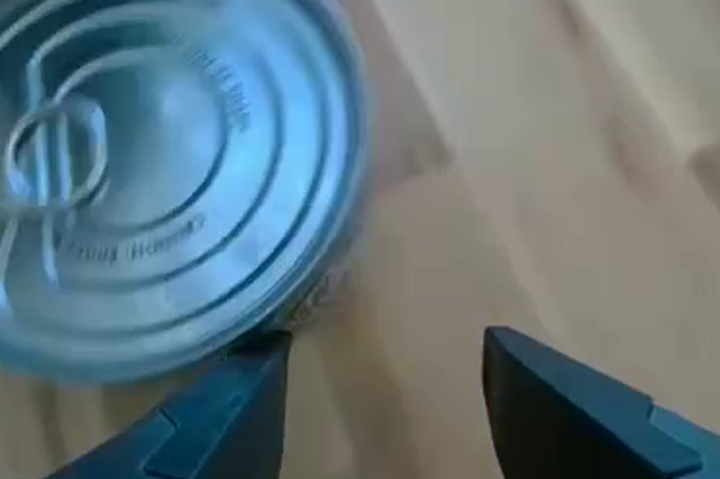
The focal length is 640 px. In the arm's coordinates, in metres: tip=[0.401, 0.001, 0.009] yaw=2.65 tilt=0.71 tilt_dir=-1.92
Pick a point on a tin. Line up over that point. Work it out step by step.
Tin: pixel (130, 148)
Going straight down, the gripper lands at: (398, 369)
Gap right in the image ≈ -0.046 m
Gap up in the image ≈ 0.035 m
Image right, in the arm's axes = (cos(yaw), sin(yaw)) = (cos(2.65), sin(2.65)) = (-0.882, 0.472)
Image up, in the arm's axes = (-sin(yaw), cos(yaw)) = (-0.472, -0.882)
Move = gap right × image right + gap up × image up = -0.046 × (-0.882, 0.472) + 0.035 × (-0.472, -0.882) = (0.024, -0.053) m
Goal = tip + move = (0.401, 0.001) + (0.024, -0.053) = (0.425, -0.052) m
Distance to move = √(0.024² + (-0.053)²) = 0.058 m
Lined up to begin with (within 0.02 m)? 0.058 ≥ 0.02, so no
